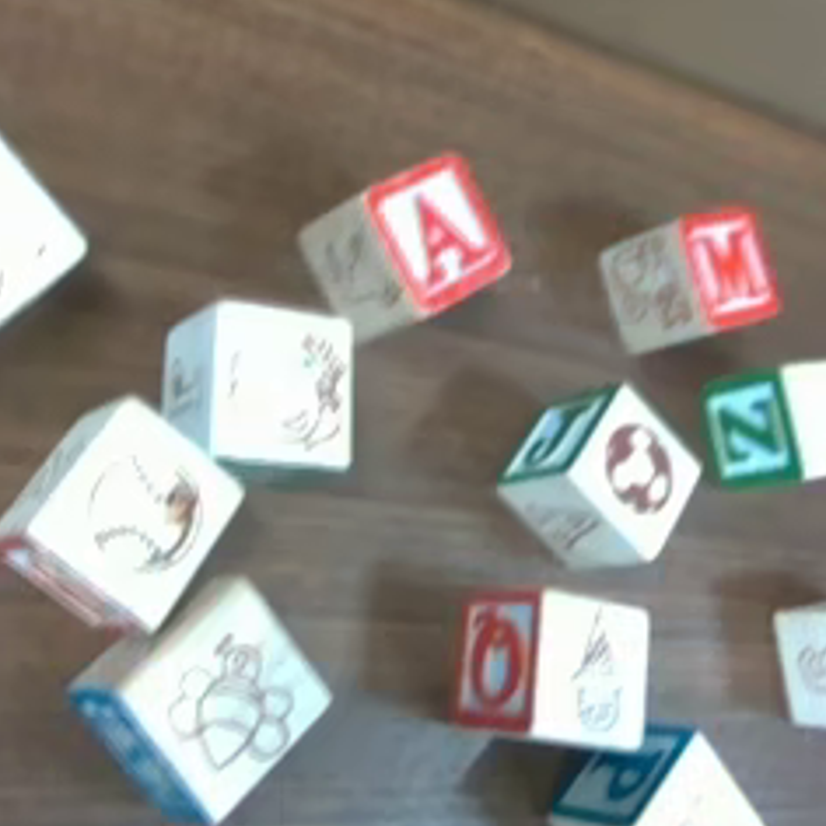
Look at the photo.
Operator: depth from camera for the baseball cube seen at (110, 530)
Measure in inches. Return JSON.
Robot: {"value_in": 7.7}
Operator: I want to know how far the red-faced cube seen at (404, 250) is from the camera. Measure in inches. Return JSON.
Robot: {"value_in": 9.5}
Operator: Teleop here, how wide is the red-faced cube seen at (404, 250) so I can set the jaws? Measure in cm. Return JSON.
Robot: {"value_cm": 4.1}
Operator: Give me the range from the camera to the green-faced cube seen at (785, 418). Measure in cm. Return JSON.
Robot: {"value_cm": 29.5}
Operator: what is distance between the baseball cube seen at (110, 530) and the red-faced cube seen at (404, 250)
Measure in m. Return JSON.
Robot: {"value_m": 0.085}
